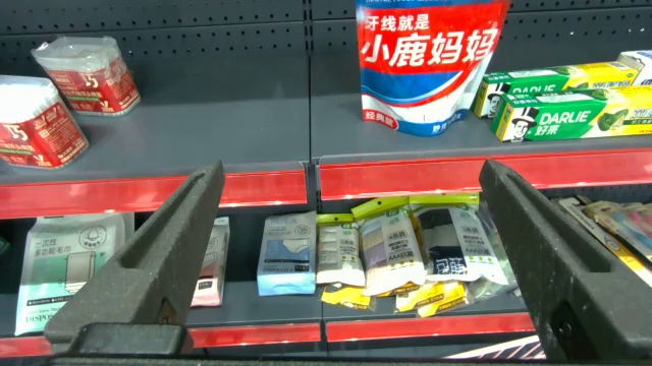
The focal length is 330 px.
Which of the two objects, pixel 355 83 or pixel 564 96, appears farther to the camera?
pixel 355 83

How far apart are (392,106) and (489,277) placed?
42.1 centimetres

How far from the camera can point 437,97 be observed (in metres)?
0.36

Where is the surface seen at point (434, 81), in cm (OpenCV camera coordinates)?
(11.0, -10.2, 35.2)

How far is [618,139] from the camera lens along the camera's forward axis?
39.2 centimetres

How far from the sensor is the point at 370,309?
2.226 ft

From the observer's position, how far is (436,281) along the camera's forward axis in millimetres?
637

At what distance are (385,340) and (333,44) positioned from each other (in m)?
0.59

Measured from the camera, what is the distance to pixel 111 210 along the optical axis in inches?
15.13

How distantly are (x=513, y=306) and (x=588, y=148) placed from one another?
0.42m

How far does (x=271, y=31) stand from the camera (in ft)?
1.85

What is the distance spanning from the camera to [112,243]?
2.269ft

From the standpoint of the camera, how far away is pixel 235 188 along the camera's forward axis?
36.7 cm

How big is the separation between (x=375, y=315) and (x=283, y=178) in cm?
42.7

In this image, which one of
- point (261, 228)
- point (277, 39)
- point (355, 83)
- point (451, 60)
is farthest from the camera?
point (261, 228)

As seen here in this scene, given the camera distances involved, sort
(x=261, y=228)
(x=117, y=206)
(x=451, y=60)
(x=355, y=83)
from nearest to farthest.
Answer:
(x=451, y=60) < (x=117, y=206) < (x=355, y=83) < (x=261, y=228)

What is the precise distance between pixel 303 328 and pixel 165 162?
459 mm

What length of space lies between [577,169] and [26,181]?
60.3 cm

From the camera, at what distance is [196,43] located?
570 millimetres

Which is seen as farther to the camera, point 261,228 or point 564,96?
point 261,228

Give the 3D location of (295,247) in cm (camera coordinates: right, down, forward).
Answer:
(-6.7, 14.3, 73.8)

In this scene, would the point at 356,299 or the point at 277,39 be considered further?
the point at 356,299

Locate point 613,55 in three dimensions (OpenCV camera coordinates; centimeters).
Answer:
(45.4, -20.0, 55.2)
